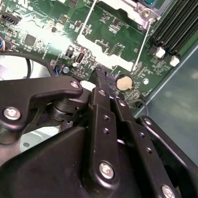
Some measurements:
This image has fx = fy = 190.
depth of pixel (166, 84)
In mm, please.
230 mm

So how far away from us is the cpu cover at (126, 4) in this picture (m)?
0.182 m

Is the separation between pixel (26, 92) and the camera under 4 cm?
no

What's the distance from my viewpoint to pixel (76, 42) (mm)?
206 mm

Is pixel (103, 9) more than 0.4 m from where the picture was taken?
no

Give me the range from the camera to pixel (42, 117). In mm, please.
104 mm

